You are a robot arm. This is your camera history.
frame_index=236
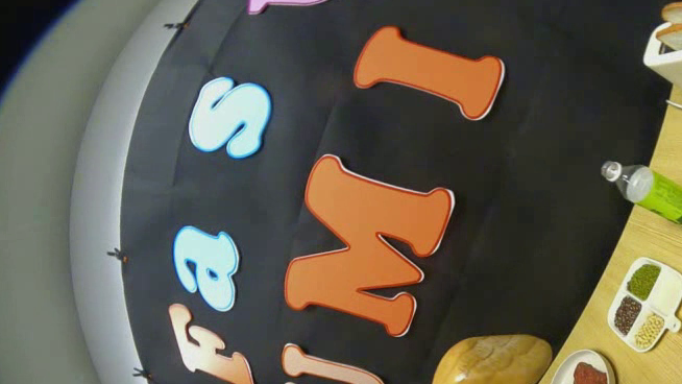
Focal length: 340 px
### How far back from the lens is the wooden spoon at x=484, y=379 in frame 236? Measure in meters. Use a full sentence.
The wooden spoon at x=484, y=379 in frame 236 has a depth from the camera of 0.073 metres.

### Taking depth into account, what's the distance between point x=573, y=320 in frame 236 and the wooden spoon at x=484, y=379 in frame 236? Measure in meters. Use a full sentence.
In the real scene, point x=573, y=320 in frame 236 and the wooden spoon at x=484, y=379 in frame 236 are separated by 0.735 metres, point to point.

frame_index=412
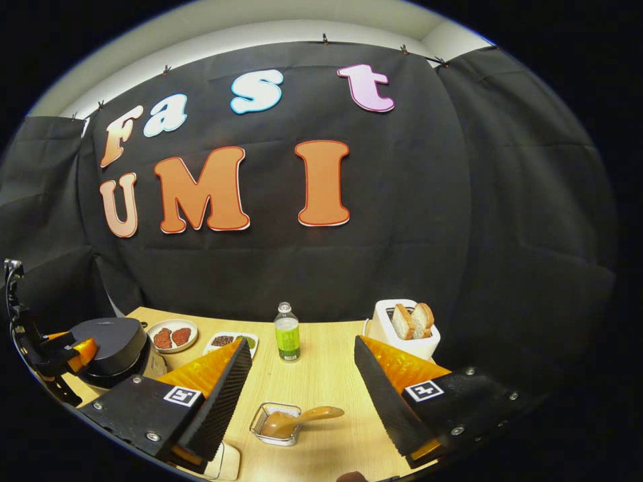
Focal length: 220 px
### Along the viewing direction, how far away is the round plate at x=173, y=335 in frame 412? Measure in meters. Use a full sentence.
The round plate at x=173, y=335 in frame 412 sits 0.527 metres from the camera.

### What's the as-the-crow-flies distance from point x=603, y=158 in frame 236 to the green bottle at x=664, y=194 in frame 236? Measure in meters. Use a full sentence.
The estimated distance from the green bottle at x=664, y=194 in frame 236 to point x=603, y=158 in frame 236 is 0.273 metres.

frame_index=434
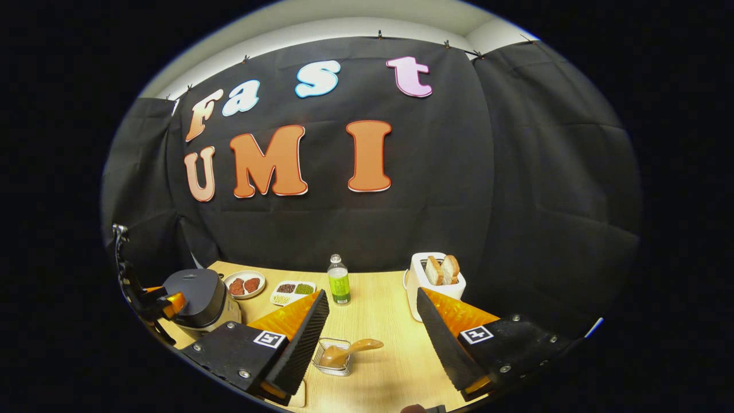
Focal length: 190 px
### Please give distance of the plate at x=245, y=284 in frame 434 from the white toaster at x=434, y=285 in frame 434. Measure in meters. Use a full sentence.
The Euclidean distance from the plate at x=245, y=284 in frame 434 to the white toaster at x=434, y=285 in frame 434 measures 0.698 metres.

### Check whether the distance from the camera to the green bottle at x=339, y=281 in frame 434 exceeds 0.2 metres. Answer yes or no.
Yes.

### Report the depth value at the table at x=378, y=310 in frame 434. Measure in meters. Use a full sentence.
The camera is separated from the table at x=378, y=310 in frame 434 by 0.492 metres.

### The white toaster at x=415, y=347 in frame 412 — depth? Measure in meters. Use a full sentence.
The distance from the camera to the white toaster at x=415, y=347 in frame 412 comes out to 0.337 metres.

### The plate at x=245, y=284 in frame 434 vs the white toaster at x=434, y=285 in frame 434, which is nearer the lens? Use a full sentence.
Out of the plate at x=245, y=284 in frame 434 and the white toaster at x=434, y=285 in frame 434, closest to the camera is the white toaster.

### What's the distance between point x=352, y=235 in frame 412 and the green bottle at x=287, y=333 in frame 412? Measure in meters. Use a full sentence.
The direct distance between point x=352, y=235 in frame 412 and the green bottle at x=287, y=333 in frame 412 works out to 0.388 metres.

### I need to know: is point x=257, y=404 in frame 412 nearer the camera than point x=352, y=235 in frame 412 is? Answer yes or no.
Yes.

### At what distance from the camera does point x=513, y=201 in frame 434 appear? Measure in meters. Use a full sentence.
The range from the camera to point x=513, y=201 in frame 434 is 0.552 metres.

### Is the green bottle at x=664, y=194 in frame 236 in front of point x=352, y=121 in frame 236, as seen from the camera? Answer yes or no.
Yes.

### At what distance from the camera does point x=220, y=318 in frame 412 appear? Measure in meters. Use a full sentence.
The camera sees point x=220, y=318 in frame 412 at a depth of 0.741 metres.

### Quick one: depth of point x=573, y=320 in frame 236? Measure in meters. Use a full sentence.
Looking through the camera, point x=573, y=320 in frame 236 is about 0.563 metres away.

